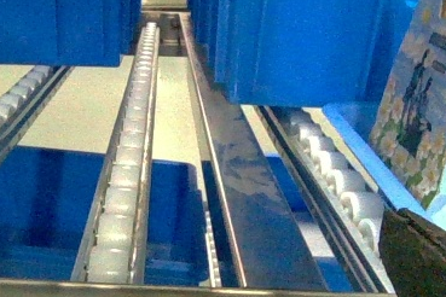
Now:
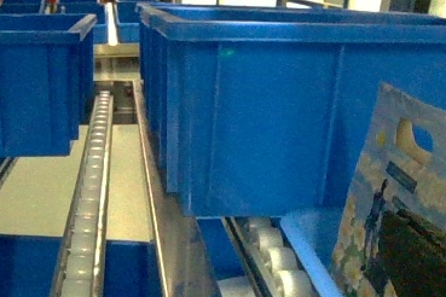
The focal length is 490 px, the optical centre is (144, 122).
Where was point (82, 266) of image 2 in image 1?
[134, 141]
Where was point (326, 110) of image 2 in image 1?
[374, 2]
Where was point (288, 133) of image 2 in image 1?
[334, 24]
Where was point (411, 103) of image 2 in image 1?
out of view
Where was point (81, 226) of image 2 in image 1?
[132, 115]
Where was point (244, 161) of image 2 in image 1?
[290, 50]
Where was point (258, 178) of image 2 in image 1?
[302, 68]
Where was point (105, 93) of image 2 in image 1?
[152, 25]
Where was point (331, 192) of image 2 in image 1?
[373, 86]
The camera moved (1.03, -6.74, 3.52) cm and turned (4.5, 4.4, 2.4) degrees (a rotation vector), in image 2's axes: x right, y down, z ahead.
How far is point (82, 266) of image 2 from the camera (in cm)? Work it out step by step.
In image 1: (134, 141)
Lens distortion: small
Without the rotation = (134, 141) rotated by (-4.5, -4.4, -2.4) degrees = (98, 181)
Disparity in y = 181 - 266 = -85 px
Pixels from centre = 181 - 122 = 59 px
Depth = (focal length * move down - pixels from centre * move ahead) / disparity = (490 * (-6.74) - 59 * 3.52) / (-85) = (-3302.6 - 207.68) / (-85) = -3510.28 / (-85) = 41.3 cm
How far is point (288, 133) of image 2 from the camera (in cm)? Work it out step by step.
In image 1: (334, 24)
Lens distortion: small
Without the rotation = (334, 24) rotated by (-4.5, -4.4, -2.4) degrees = (286, 59)
Disparity in y = 59 - 133 = -74 px
Pixels from centre = 59 - 122 = -63 px
Depth = (focal length * move down - pixels from centre * move ahead) / disparity = (490 * (-6.74) - (-63) * 3.52) / (-74) = (-3302.6 - (-221.76)) / (-74) = -3080.84 / (-74) = 41.6 cm
